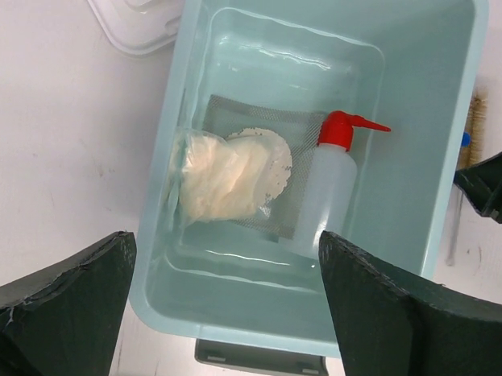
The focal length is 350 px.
<question>hey, is the gripper to the right of the teal bin at 373,58 right now?</question>
<answer>no</answer>
<question>Quick check: is the end effector to the left of the white squeeze bottle?</question>
<answer>yes</answer>
<question>The teal bin at 373,58 stays where it is. Does the white squeeze bottle need to move up or down in the image to get there?</question>
<answer>up</answer>
